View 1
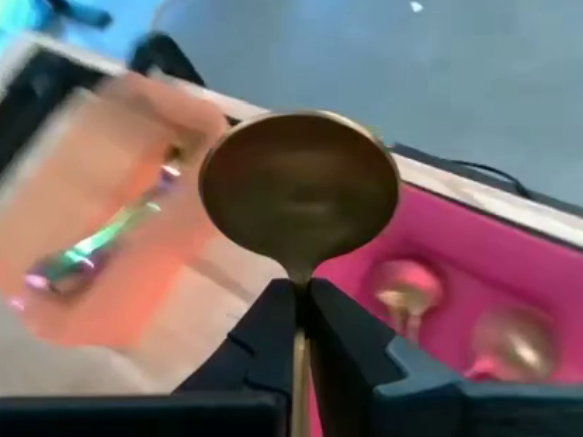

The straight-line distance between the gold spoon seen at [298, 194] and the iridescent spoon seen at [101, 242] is twenty-eight centimetres.
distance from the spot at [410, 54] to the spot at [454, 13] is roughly nineteen centimetres
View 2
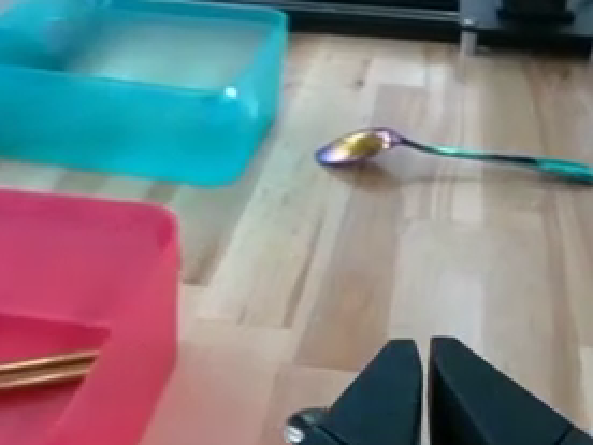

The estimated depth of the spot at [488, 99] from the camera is fifty centimetres.
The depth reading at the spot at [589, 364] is thirty centimetres.
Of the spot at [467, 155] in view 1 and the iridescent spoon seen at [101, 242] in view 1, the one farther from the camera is the spot at [467, 155] in view 1.
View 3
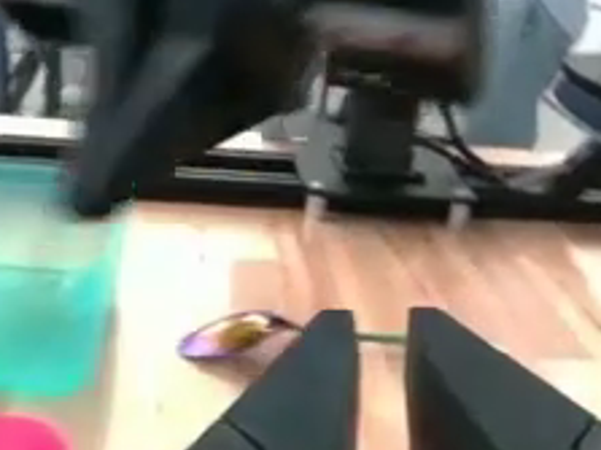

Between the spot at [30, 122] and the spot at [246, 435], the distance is seventy centimetres.
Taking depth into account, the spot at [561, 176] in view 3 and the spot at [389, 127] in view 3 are fourteen centimetres apart.
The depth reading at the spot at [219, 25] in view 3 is twenty-five centimetres.
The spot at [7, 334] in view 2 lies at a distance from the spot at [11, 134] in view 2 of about sixteen centimetres.
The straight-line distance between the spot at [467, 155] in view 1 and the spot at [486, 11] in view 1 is fifty-one centimetres.
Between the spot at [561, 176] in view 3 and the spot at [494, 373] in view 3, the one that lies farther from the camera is the spot at [561, 176] in view 3.
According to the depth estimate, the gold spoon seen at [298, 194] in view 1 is ten centimetres from the camera.
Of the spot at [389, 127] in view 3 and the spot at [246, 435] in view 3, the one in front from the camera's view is the spot at [246, 435] in view 3.
